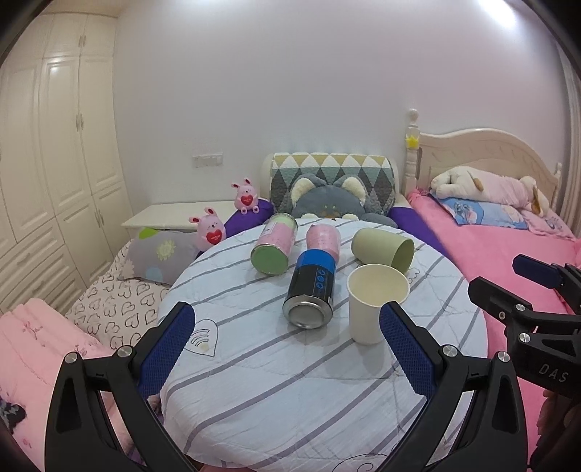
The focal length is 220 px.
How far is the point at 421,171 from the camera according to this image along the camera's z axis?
1119 millimetres

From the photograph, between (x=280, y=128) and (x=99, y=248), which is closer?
(x=280, y=128)

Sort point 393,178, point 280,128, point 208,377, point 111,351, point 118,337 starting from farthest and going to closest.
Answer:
1. point 280,128
2. point 393,178
3. point 118,337
4. point 111,351
5. point 208,377

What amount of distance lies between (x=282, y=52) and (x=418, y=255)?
1.26 meters

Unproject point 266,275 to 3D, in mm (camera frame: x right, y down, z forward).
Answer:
(-32, 65, 390)

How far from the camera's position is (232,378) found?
0.22 m

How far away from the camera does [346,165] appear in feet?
3.63

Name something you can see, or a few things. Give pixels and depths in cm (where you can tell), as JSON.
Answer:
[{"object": "grey plush", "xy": [330, 198], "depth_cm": 100.4}, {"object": "round striped table", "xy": [291, 381], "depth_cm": 21.3}, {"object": "pink cup", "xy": [323, 238], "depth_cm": 39.0}, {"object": "white paper cup", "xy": [374, 303]}, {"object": "green cup", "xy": [383, 249], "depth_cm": 34.0}]

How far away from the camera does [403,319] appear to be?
0.283ft

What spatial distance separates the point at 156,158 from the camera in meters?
1.44

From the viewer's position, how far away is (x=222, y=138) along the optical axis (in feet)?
4.25

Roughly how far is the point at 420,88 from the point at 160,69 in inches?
67.65

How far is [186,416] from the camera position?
0.552ft

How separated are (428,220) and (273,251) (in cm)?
88.0

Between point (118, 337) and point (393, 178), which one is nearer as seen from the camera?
point (118, 337)

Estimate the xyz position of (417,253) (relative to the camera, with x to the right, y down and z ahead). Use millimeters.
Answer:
(281, 32, 417)

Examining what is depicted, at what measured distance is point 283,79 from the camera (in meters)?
1.04

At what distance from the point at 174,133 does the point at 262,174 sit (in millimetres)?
773
